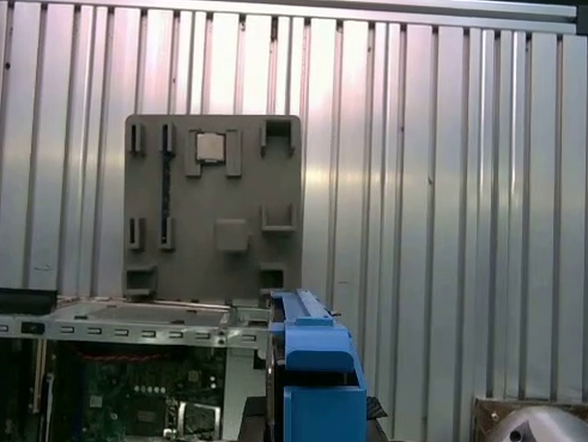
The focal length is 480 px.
- Need depth of the blue bracket seen at (x=310, y=404) from the camera. [mm] Roughly is fine.
- 119mm
- In this picture, how far from the camera is the spot at pixel (x=432, y=439) in mm? Roughly is fine.
- 563mm
- Give me the difference in range between the spot at pixel (x=429, y=217) and the spot at pixel (x=320, y=325), the first being farther. [mm] Roughly is fine.
- 444mm
- Straight-line distance, the blue bracket seen at (x=310, y=404) to the spot at pixel (x=320, y=325) in mm? Roughly is fine.
- 27mm
- What depth would a depth sensor at the camera report for the spot at pixel (x=450, y=381) in mm? Roughly is fine.
- 570mm
- Check whether the distance from the camera to the spot at pixel (x=446, y=363) is below 280mm. (Y/N)
- N
- How far is the spot at pixel (x=521, y=334) from me, looking through this camera in mm? Roughly is fine.
- 581mm
